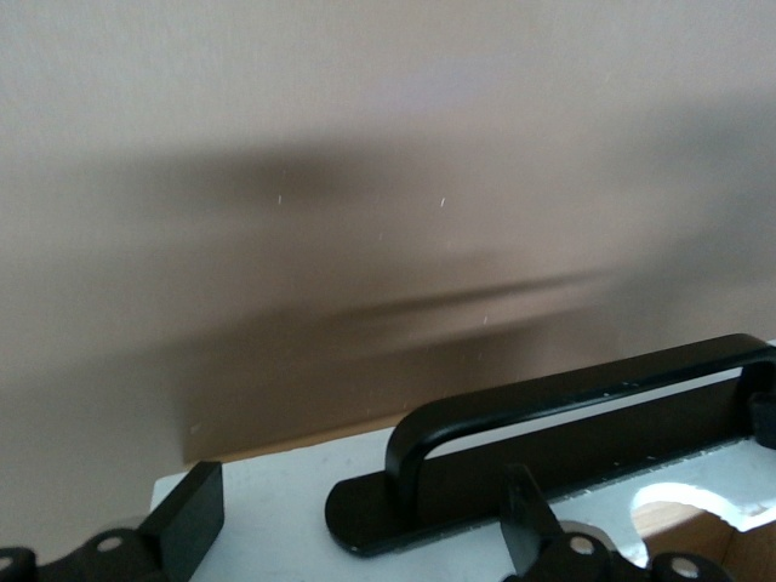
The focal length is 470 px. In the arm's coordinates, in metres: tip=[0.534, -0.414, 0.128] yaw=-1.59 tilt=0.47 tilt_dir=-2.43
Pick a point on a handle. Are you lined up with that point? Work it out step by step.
Handle: pixel (570, 406)
Going straight down, the gripper lands at: (299, 310)
Offset right in the image ≈ 0.076 m
Offset up in the image ≈ 0.016 m, after correcting for the viewing angle (in raw pixels, the point is below the landing spot)
Image right, in the arm's axes = (cos(yaw), sin(yaw)) = (cos(-1.59), sin(-1.59)) = (-0.019, -1.000)
Image up, in the arm's axes = (-sin(yaw), cos(yaw)) = (1.000, -0.019)
Move = offset right * image right + offset up * image up = 0.076 * (-0.019, -1.000) + 0.016 * (1.000, -0.019) = (0.015, -0.076) m
Goal = tip + move = (0.534, -0.414) + (0.015, -0.076) = (0.549, -0.490) m
Length of the move = sqrt(0.015^2 + (-0.076)^2) = 0.077 m
Lined up (within 0.02 m)? 0.077 >= 0.02, so no
